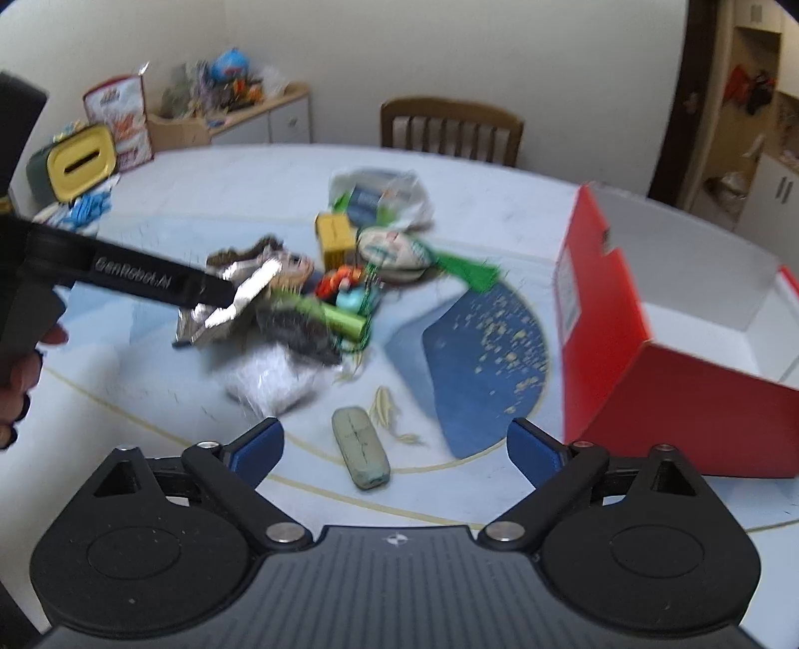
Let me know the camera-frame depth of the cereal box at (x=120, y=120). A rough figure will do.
~22 inches
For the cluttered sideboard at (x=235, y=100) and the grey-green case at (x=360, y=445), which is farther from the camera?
the cluttered sideboard
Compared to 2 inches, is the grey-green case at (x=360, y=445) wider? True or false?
false
